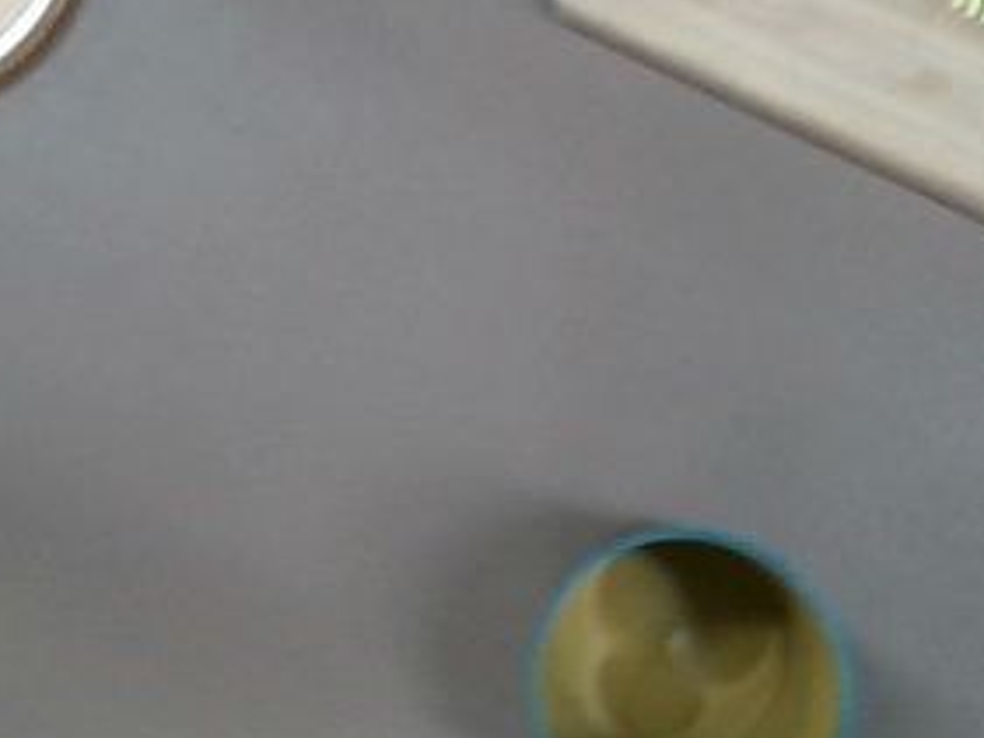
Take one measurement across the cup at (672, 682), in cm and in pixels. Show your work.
Actual size ≈ 9.8 cm
Opposite edges: (529, 707), (846, 653)
Size in pixels = √((846 - 529)² + (707 - 653)²) = 322 px
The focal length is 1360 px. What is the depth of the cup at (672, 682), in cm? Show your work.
Distance = focal length × actual size / size in pixels = 1360 × 9.8 / 322 = 41.4 cm
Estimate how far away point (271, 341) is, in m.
0.48
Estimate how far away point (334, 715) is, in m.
0.46
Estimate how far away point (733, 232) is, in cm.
45.3
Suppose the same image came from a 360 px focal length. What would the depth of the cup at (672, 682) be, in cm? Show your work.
Distance = focal length × actual size / size in pixels = 360 × 9.8 / 322 = 11.0 cm
